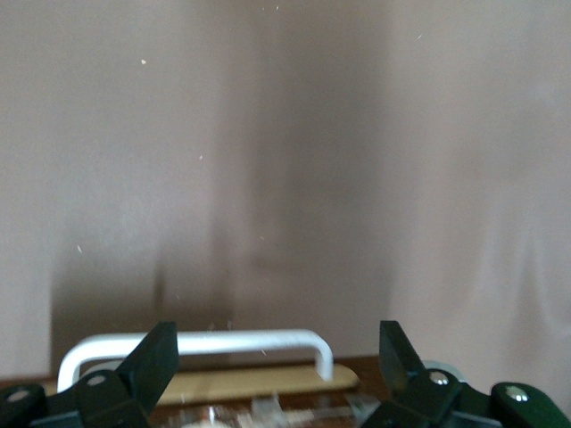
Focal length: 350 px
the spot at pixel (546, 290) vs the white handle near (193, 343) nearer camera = white handle near (193, 343)
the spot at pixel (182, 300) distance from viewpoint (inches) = 14.0
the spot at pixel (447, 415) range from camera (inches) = 3.6
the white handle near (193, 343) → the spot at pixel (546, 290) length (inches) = 19.4
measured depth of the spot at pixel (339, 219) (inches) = 15.5
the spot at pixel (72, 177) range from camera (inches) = 12.7
